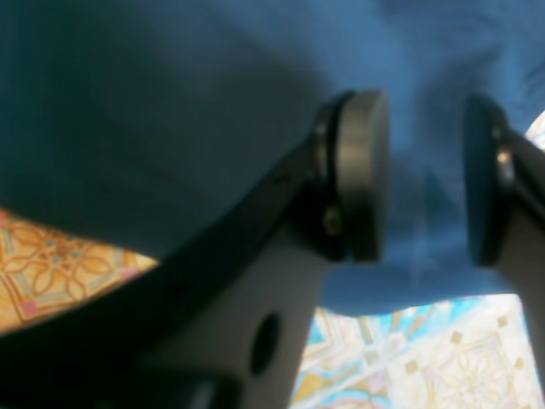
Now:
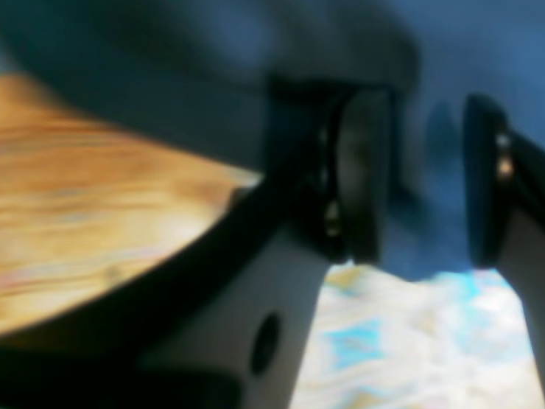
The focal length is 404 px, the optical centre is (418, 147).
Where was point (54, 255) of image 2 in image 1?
[54, 295]
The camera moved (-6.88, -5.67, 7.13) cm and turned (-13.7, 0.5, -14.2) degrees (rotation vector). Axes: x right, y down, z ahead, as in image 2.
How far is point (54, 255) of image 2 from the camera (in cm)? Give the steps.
In image 1: (54, 295)
Lens distortion: small
With the camera's turn undone = (54, 295) rotated by (13.7, -0.5, 14.2) degrees = (46, 104)
Parallax in y = 104 - 255 = -151 px
Pixels from centre = 104 - 147 = -43 px
Depth = (focal length · move down - pixels from centre · move ahead) / parallax = (404 · (-5.67) - (-43) · 7.13) / (-151) = (-2290.68 - (-306.59)) / (-151) = -1984.09 / (-151) = 13.1 cm
